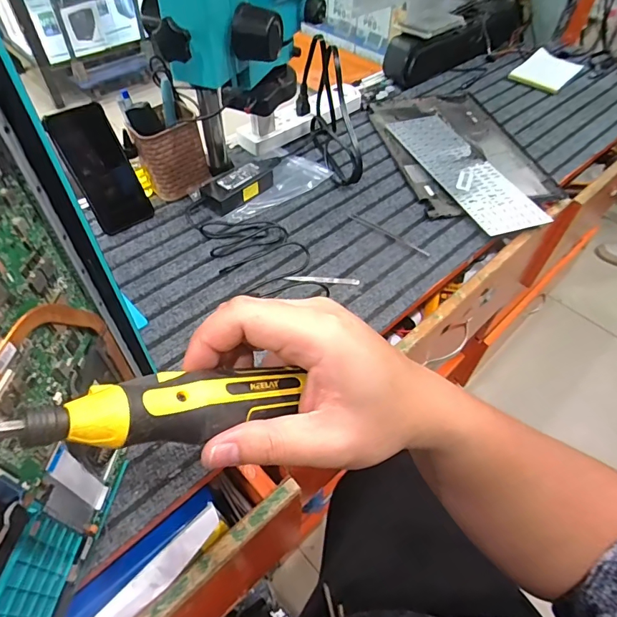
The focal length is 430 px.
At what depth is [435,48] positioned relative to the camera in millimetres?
894

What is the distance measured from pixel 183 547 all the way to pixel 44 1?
9.100ft

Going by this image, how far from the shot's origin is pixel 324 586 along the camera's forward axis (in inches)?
20.29

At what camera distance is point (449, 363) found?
1051 millimetres

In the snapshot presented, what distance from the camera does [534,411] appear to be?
138.1 cm

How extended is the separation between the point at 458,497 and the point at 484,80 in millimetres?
947

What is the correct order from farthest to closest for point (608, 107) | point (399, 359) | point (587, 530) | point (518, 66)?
point (518, 66), point (608, 107), point (587, 530), point (399, 359)

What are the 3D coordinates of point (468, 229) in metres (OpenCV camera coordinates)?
(0.230, -0.114, 0.621)

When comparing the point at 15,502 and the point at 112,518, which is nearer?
the point at 15,502

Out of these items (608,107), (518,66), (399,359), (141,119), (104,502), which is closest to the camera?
(399,359)

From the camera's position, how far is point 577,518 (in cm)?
29.2

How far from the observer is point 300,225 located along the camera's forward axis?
0.63 meters

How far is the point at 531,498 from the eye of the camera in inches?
11.25

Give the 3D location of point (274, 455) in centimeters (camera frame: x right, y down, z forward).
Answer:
(-1.7, 7.2, 21.2)

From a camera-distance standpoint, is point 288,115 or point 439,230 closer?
point 439,230

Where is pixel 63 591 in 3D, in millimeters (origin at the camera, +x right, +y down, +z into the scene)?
(-188, 217, 331)

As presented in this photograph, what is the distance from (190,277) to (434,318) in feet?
1.02

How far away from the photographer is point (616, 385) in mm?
1455

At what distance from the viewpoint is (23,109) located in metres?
0.21

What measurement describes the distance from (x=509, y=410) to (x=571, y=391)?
1.019ft

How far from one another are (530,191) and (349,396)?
602 mm

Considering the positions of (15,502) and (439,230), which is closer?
(15,502)

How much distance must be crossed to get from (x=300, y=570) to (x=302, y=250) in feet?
2.58
